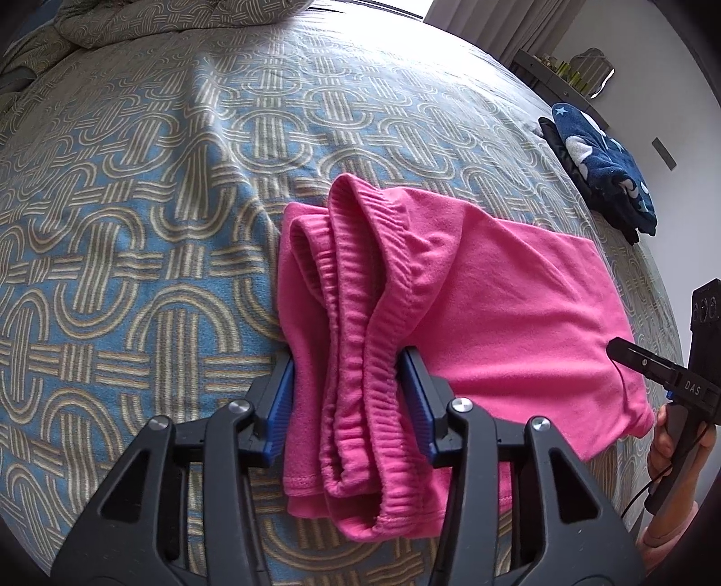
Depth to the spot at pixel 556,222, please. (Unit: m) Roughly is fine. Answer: 0.23
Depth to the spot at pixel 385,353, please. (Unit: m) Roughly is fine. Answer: 0.10
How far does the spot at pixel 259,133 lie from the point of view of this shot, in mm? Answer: 175
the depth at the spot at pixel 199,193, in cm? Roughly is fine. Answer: 14
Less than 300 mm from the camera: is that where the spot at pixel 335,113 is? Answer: Yes.
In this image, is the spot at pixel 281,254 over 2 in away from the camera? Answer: Yes.
